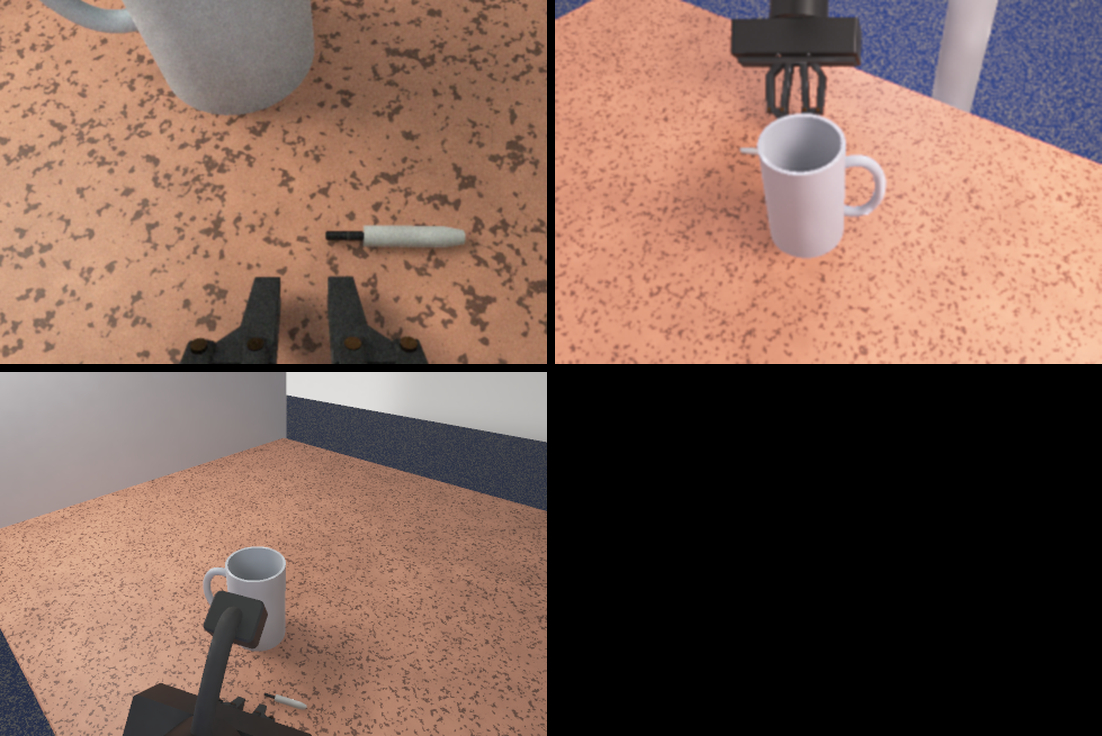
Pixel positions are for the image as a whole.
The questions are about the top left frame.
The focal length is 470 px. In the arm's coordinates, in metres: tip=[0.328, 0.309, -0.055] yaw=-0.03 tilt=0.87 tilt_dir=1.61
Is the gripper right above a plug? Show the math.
Plug: at (402, 236)
Going straight down, the gripper lands at: (305, 295)
Error right in the image ≈ 0.035 m
Error up in the image ≈ 0.018 m
Image right, in the arm's axes = (cos(yaw), sin(yaw)) = (cos(-0.03), sin(-0.03)) = (1.000, -0.030)
Image up, in the arm's axes = (-sin(yaw), cos(yaw)) = (0.030, 1.000)
Move = error right · image right + error up · image up = 0.035 · (1.000, -0.030) + 0.018 · (0.030, 1.000) = (0.036, 0.017) m
Target = tip + move = (0.328, 0.309) + (0.036, 0.017) = (0.364, 0.326) m
Distance to move = √(0.036² + 0.017²) = 0.040 m
Lined up (within 0.02 m)? 0.040 ≥ 0.02, so no
